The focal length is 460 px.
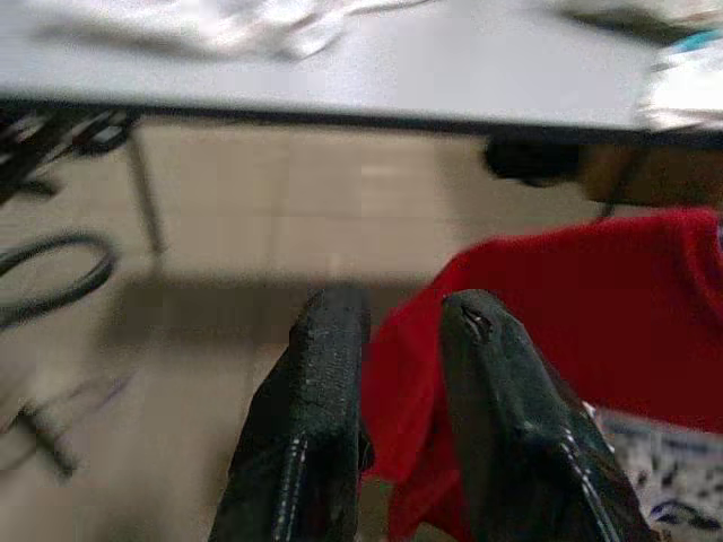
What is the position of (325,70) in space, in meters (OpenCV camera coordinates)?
(-0.029, -0.153, 0.335)

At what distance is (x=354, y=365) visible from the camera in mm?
69

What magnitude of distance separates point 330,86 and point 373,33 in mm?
119

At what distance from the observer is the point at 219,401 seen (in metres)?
0.892

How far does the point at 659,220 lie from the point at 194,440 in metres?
0.856

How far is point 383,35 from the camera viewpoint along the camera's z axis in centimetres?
39.6

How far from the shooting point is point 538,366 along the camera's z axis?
69 millimetres

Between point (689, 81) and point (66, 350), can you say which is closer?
point (689, 81)

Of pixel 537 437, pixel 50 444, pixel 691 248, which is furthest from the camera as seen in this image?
pixel 50 444

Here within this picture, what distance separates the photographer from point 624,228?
0.664 ft

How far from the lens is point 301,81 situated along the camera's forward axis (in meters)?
0.318

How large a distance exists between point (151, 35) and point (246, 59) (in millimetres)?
75

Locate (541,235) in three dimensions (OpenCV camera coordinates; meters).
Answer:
(0.085, -0.020, 0.220)

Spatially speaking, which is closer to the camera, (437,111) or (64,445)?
(437,111)

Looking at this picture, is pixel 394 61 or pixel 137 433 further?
pixel 137 433

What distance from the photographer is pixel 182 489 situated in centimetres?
80.4

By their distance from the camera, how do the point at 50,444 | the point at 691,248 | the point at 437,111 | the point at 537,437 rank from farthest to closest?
the point at 50,444 → the point at 437,111 → the point at 691,248 → the point at 537,437

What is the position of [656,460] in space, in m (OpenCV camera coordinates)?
(0.175, 0.110, 0.273)

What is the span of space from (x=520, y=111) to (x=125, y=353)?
906 mm

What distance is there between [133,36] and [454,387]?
0.374 metres

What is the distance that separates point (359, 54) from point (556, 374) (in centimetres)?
35.1

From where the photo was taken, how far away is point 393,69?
34.8 centimetres

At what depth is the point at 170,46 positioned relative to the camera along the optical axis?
1.094 feet
